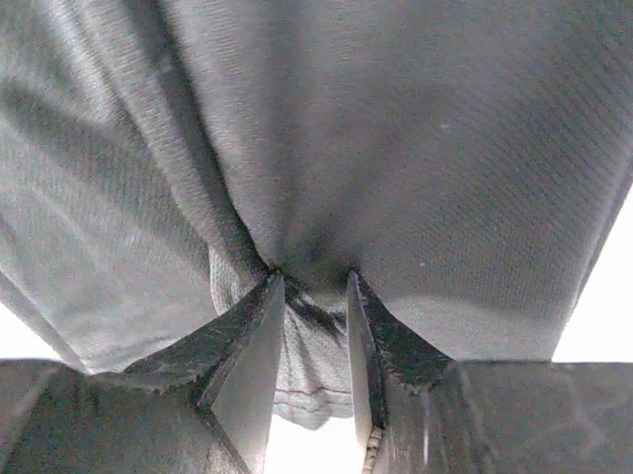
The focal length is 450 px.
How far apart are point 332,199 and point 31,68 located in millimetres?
76

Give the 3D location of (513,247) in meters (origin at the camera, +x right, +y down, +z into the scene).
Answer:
(0.055, 0.003, 0.125)

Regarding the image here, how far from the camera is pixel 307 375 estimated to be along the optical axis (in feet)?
0.658

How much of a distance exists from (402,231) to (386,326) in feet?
0.122

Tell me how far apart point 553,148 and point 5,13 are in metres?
0.119

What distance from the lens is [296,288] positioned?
15.2cm

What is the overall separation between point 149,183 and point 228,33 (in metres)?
0.052

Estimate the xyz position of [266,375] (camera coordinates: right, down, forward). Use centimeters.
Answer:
(-1.2, 3.4, 11.2)

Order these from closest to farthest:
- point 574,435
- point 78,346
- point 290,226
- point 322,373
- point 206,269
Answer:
point 574,435, point 290,226, point 206,269, point 322,373, point 78,346

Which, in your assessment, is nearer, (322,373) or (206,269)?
(206,269)

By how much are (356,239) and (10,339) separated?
0.657 feet

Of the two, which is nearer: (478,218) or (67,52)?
(67,52)

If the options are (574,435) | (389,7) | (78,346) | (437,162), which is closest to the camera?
(574,435)

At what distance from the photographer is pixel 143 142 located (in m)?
0.112

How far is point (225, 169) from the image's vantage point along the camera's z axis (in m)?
0.117

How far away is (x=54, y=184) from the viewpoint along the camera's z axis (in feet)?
0.426

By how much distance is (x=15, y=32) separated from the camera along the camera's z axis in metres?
0.096

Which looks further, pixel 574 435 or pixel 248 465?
pixel 248 465

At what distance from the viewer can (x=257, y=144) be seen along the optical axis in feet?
0.354

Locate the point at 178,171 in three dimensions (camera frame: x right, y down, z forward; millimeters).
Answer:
(-35, -17, 118)

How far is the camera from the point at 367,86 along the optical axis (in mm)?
93

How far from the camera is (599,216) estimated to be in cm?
11.0

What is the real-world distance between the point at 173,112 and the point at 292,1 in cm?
3.9
